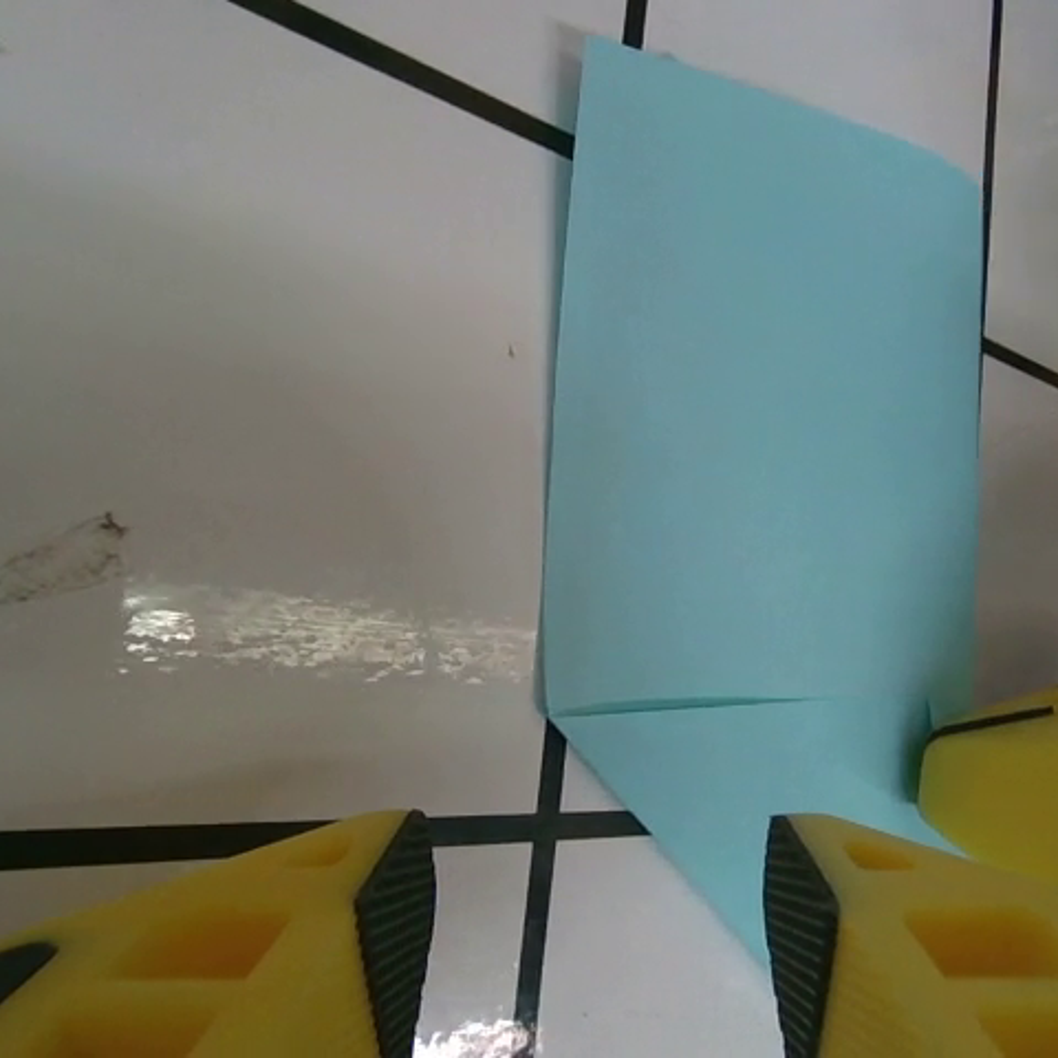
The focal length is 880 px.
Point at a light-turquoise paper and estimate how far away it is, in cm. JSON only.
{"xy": [763, 474], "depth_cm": 15.2}
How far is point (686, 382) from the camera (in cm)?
14.3
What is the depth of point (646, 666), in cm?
13.6
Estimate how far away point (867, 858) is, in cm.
7.9
